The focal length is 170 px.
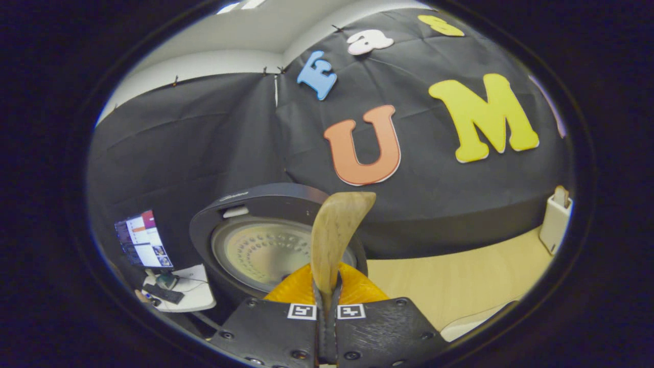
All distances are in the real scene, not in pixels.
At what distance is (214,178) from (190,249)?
22.66 inches

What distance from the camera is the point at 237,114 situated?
0.750 m

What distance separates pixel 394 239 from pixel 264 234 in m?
0.591

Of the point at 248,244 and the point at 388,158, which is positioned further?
the point at 388,158

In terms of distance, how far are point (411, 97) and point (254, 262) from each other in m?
0.693

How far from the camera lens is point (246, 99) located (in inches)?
30.10

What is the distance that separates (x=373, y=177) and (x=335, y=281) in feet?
1.907

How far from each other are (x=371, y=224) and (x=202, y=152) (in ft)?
3.287

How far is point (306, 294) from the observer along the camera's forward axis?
0.283 ft

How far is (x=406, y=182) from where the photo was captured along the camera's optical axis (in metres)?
0.539

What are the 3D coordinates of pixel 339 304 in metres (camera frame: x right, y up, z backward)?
(0.009, -0.068, -0.077)

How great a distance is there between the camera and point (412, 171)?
0.518 meters

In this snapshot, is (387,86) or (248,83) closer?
(387,86)

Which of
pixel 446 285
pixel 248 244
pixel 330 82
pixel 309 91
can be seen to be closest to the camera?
pixel 248 244

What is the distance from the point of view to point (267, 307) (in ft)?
0.215

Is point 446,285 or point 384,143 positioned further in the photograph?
point 384,143

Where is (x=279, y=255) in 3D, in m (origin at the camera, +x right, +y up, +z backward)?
(-0.052, -0.075, -0.184)

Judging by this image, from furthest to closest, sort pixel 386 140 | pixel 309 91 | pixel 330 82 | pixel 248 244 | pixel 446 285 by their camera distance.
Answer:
pixel 309 91, pixel 330 82, pixel 386 140, pixel 446 285, pixel 248 244

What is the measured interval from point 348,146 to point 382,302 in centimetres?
68.1

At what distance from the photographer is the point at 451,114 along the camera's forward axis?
0.360 metres

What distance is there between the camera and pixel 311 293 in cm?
8.8

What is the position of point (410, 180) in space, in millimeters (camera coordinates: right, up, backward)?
(302, 73, -529)

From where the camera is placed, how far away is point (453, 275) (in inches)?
13.32
